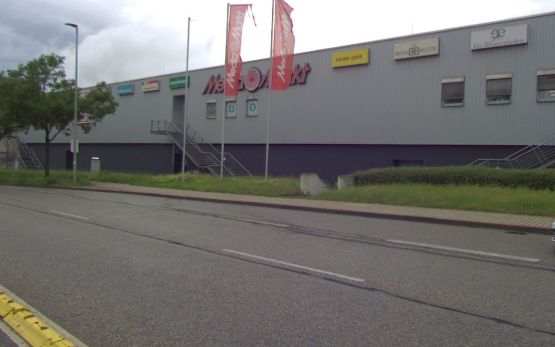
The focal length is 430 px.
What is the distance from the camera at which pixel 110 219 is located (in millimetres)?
12093

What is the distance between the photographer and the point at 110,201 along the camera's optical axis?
62.2ft

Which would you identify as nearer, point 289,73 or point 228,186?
point 289,73

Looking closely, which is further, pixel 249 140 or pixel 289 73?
pixel 249 140

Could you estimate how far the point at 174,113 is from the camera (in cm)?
4428

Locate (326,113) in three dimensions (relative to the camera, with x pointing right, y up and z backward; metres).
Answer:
(3.63, 4.35, -31.58)

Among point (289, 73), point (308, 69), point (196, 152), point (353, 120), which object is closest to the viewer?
point (289, 73)

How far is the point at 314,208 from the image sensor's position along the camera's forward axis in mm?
15277

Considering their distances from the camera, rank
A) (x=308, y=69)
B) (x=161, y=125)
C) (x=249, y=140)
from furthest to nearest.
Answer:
(x=161, y=125) > (x=249, y=140) > (x=308, y=69)

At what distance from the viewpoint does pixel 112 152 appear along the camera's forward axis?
52466mm

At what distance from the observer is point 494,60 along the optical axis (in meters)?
23.8

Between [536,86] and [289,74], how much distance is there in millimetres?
13664

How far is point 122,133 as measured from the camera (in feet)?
166

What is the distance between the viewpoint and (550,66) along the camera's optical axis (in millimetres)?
21944

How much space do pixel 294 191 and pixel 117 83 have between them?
37526 millimetres

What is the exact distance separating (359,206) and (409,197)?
1946 millimetres

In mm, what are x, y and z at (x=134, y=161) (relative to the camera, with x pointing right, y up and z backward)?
(-16091, 1378, -49377)

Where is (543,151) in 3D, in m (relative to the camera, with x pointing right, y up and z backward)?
(13.06, 1.05, -20.28)

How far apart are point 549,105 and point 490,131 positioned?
10.6ft

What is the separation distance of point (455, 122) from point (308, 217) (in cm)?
1609

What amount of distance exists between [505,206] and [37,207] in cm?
1577

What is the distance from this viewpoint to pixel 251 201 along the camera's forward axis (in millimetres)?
17901
